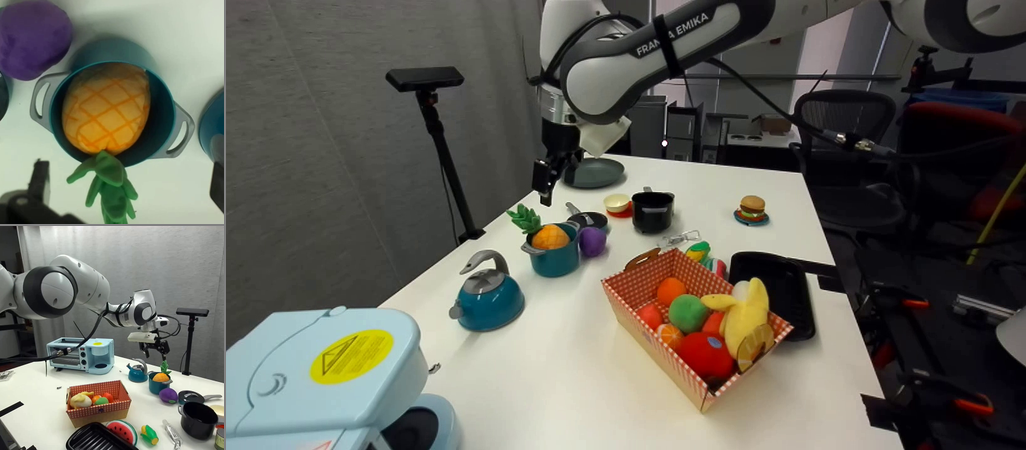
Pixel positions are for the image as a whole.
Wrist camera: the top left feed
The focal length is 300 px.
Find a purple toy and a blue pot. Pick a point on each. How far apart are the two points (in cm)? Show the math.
Purple toy: at (29, 37), depth ≈ 25.9 cm
Blue pot: at (115, 50), depth ≈ 27.0 cm
Difference in the image plane ≈ 7.6 cm
Depth difference = 27.0 − 25.9 = 1.1 cm
Total distance = √(difference in the image plane² + depth difference²) = √(7.6² + 1.1²) = 7.7 cm
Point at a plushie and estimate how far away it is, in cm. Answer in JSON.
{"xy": [108, 107], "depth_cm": 24.7}
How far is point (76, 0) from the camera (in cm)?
29.5
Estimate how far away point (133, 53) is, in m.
0.27
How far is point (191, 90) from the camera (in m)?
0.34
